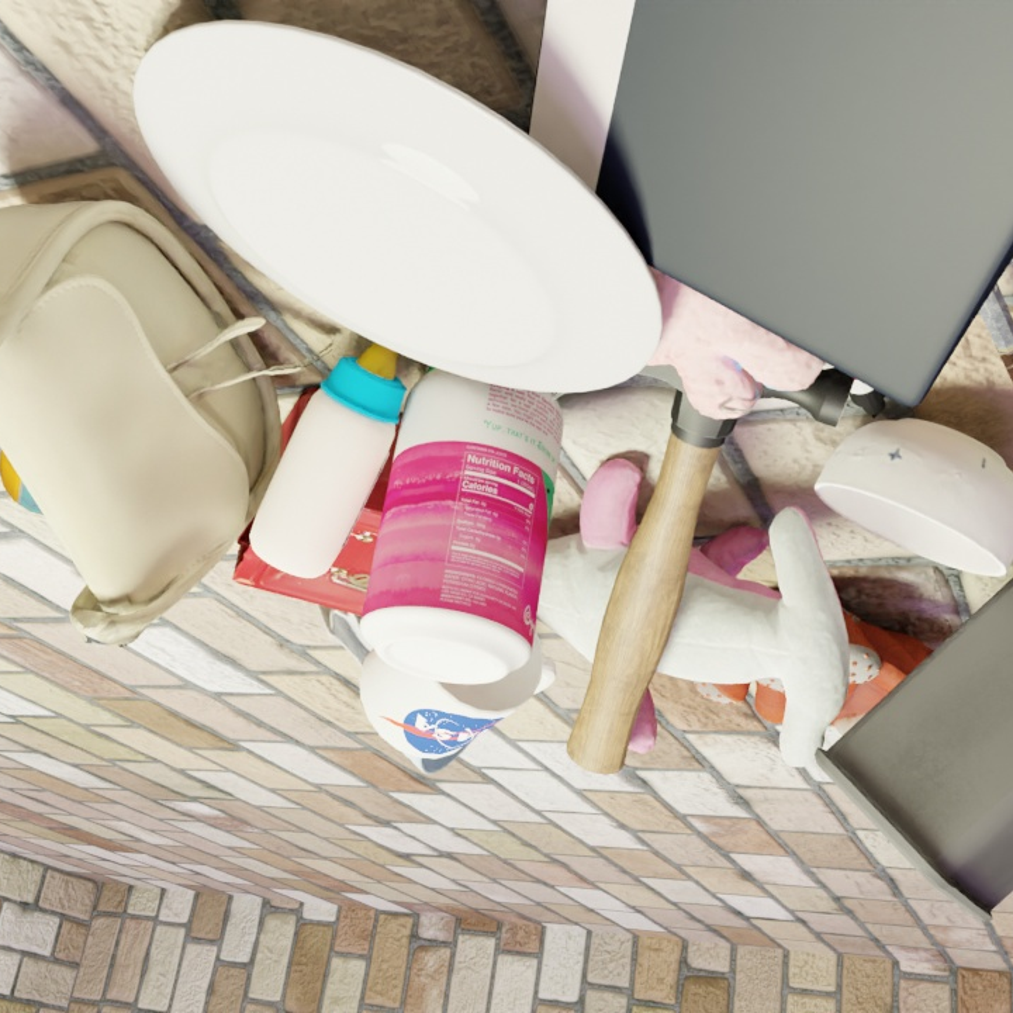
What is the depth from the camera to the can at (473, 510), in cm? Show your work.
Opposite edges: (497, 386), (439, 683)
True size across the view ≈ 16.0 cm
Size in pixels = sqrt((497 - 439)^2 + (683 - 386)^2) = 303 px
Focal length ≈ 1290 px
Depth = focal length * true size / size in pixels = 1290 * 16.0 / 303 = 68.1 cm
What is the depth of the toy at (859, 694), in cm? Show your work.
Opposite edges: (703, 691), (930, 650)
True size across the view ≈ 16.6 cm
Size in pixels = sqrt((930 - 703)^2 + (691 - 650)^2) = 231 px
Depth = focal length * true size / size in pixels = 1290 * 16.6 / 231 = 92.7 cm
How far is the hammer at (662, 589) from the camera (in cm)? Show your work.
Opposite edges: (827, 370), (579, 765)
True size across the view ≈ 25.3 cm
Size in pixels = sqrt((827 - 579)^2 + (765 - 370)^2) = 466 px
Depth = focal length * true size / size in pixels = 1290 * 25.3 / 466 = 70.0 cm
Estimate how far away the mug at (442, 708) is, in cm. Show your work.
Opposite edges: (358, 684), (555, 677)
True size across the view ≈ 13.1 cm
Size in pixels = sqrt((555 - 358)^2 + (684 - 677)^2) = 197 px
Depth = focal length * true size / size in pixels = 1290 * 13.1 / 197 = 85.8 cm
